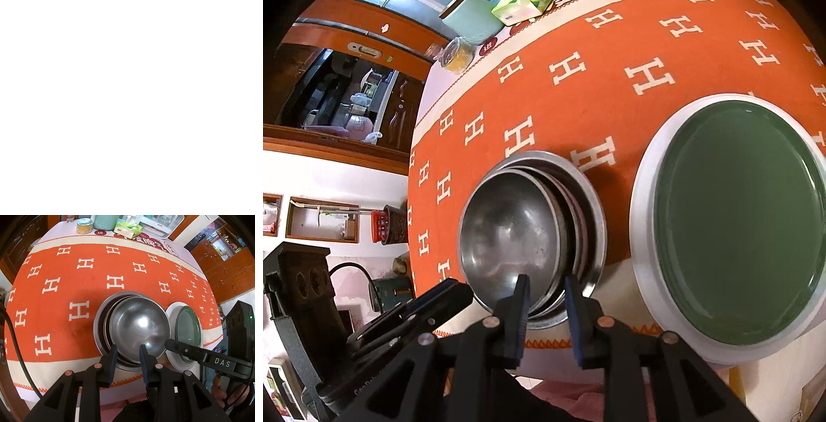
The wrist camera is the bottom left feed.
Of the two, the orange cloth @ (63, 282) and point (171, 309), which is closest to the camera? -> the orange cloth @ (63, 282)
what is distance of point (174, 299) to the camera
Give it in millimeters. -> 311 mm
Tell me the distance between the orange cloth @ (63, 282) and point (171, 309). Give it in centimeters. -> 30.5 cm
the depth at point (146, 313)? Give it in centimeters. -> 17.3 cm
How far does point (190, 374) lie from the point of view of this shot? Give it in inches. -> 2.3 in
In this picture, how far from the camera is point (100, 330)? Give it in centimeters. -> 14.6 cm
